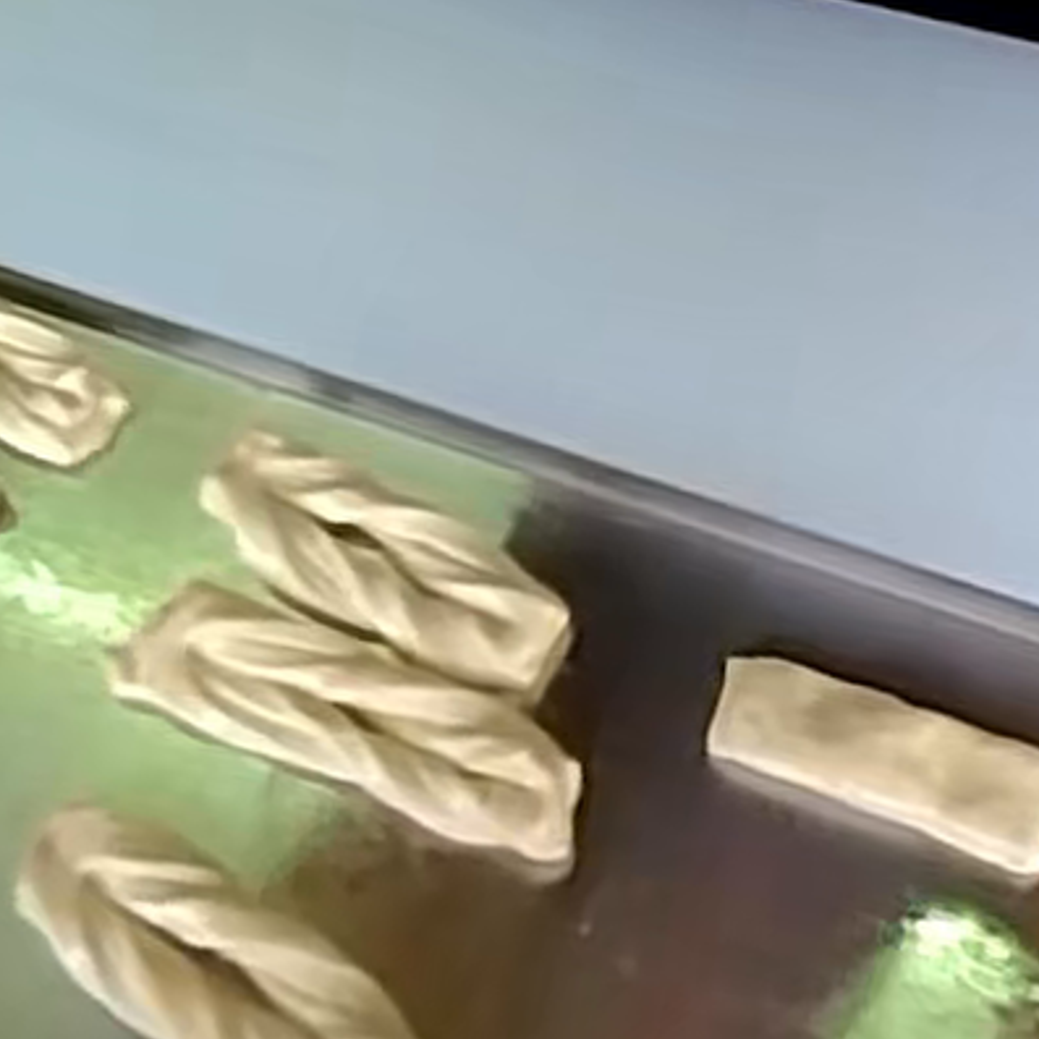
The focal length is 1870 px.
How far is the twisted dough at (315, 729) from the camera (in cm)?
51.2
